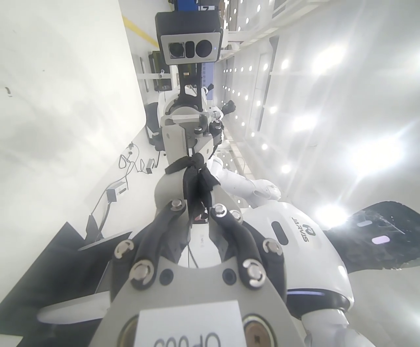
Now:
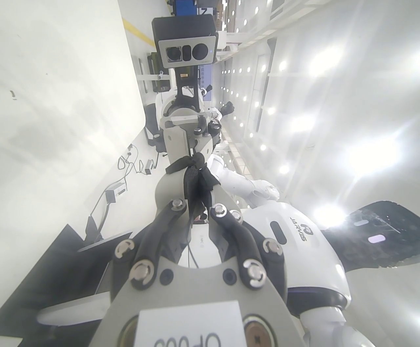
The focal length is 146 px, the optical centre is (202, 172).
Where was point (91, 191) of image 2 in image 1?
[90, 190]
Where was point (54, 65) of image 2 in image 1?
[52, 62]
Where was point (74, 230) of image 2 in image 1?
[74, 228]
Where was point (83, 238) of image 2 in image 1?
[83, 237]
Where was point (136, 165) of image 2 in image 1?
[137, 164]
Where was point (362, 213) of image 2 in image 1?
[366, 214]
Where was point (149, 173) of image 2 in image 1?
[150, 172]
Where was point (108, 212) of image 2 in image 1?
[109, 211]
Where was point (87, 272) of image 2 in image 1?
[87, 271]
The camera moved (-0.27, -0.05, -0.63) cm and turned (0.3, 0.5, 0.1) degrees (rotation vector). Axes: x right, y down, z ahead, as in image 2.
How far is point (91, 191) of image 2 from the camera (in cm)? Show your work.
In image 1: (90, 190)
Lens distortion: small
With the camera's turn undone = (90, 190) rotated by (-0.3, -0.5, -0.1) degrees = (88, 191)
Parallax in x = 88 - 91 = -3 px, too small to triangulate
Depth by eye ≈ 35.0 cm
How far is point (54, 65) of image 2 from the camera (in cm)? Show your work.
In image 1: (52, 62)
Lens distortion: small
With the camera's turn undone = (52, 62) rotated by (-0.3, -0.5, -0.1) degrees = (50, 62)
Parallax in x = 50 - 54 = -4 px, too small to triangulate
Depth by eye ≈ 27.0 cm
